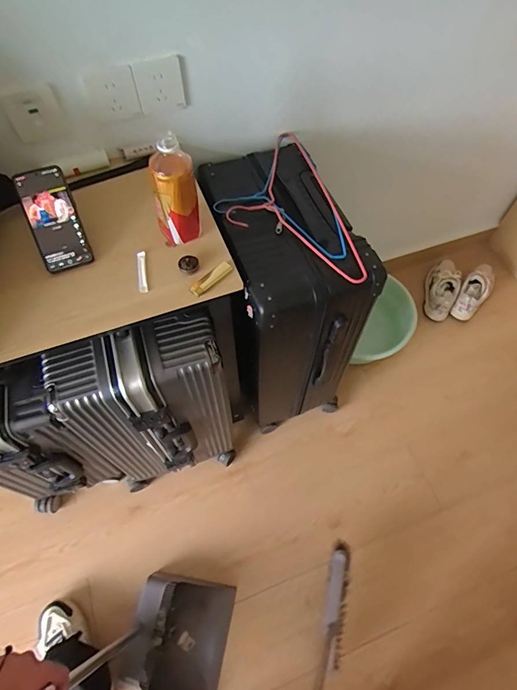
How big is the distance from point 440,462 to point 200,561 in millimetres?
739

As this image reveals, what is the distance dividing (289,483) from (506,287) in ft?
3.517

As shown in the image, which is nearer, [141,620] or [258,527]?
[141,620]

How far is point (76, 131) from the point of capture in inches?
30.37

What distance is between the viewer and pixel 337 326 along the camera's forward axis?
32.24 inches

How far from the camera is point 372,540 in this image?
1.123 metres

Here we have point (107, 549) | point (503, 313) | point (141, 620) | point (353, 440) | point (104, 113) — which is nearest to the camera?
point (104, 113)

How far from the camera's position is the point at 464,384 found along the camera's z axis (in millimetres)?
1315

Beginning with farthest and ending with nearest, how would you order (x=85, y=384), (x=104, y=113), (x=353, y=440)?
(x=353, y=440) > (x=104, y=113) > (x=85, y=384)

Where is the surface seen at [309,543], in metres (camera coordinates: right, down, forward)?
(0.138, 0.536, 1.099)

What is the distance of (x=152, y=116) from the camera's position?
788 mm

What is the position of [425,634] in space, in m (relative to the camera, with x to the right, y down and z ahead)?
(0.416, 0.721, 1.016)

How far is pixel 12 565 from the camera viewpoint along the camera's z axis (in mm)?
1068

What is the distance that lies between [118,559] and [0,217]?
2.889 ft

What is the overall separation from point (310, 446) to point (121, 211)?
2.760 ft

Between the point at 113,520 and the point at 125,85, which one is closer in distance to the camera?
the point at 125,85

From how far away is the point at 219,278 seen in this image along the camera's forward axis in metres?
0.684

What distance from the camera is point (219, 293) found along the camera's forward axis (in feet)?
2.230

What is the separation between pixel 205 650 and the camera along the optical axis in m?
0.985

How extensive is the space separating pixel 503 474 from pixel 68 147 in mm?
1368

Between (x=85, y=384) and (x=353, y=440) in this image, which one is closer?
(x=85, y=384)

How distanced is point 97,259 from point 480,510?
117.4cm

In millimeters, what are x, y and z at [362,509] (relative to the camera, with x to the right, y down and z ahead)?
(296, 465, 1154)
